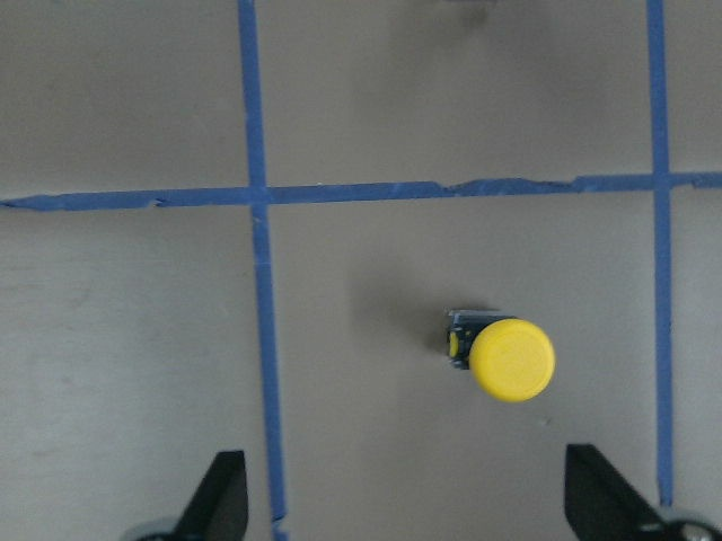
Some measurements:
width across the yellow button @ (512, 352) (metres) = 0.038
